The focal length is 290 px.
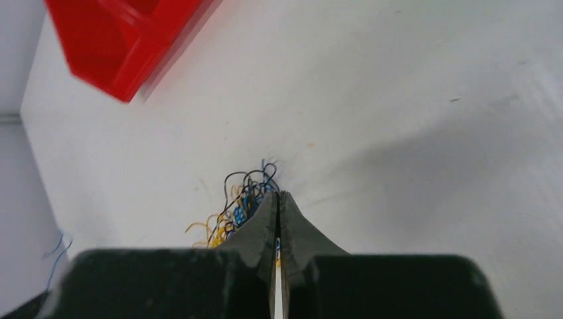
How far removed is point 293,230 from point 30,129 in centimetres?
90.7

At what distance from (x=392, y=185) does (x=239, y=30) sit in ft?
0.677

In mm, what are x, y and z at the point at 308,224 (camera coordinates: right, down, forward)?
(10, 22, 97)

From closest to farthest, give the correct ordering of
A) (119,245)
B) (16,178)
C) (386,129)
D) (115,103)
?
1. (386,129)
2. (115,103)
3. (119,245)
4. (16,178)

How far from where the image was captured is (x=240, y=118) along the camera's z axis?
299 millimetres

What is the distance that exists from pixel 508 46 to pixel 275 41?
17.3cm

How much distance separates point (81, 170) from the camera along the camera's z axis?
568mm

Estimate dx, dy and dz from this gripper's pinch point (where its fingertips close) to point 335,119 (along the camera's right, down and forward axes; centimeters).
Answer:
(4.8, -5.1, 8.8)

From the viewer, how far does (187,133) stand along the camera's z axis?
354 millimetres

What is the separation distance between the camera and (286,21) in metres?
0.252

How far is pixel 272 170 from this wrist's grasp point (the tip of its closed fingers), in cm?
13.4

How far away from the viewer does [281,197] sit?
0.131m

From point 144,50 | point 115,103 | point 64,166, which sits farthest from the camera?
point 64,166

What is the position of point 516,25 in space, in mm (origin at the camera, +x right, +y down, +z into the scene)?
(138, -78, 164)

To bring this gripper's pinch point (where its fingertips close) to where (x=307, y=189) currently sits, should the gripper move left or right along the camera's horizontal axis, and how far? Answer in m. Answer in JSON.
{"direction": "right", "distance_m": 0.027}

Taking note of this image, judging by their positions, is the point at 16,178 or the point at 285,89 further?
the point at 16,178

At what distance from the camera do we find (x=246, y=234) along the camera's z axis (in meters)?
0.087

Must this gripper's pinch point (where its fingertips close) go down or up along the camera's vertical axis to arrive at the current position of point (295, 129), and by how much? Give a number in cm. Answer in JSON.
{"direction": "up", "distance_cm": 4.6}

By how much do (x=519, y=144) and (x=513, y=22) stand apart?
72 millimetres

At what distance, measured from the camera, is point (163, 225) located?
415 millimetres

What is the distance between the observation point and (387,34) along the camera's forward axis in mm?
205

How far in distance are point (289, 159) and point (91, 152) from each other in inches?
17.22

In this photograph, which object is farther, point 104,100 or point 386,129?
point 104,100

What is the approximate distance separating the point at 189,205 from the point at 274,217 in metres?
0.295

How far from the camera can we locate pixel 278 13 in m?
0.255

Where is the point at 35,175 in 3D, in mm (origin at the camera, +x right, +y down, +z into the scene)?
(-678, 44, 793)

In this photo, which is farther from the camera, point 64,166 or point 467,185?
point 64,166
